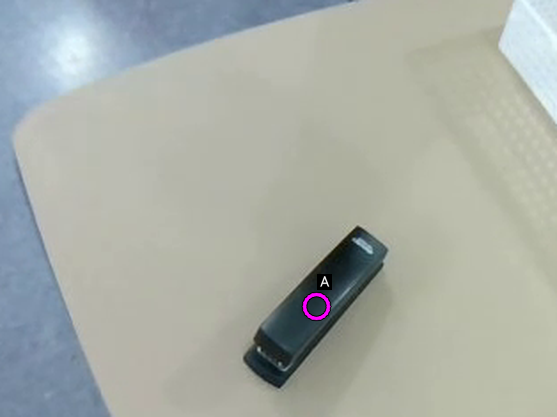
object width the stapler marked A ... 3.2 centimetres
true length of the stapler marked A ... 12.0 centimetres
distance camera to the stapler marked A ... 39.4 centimetres
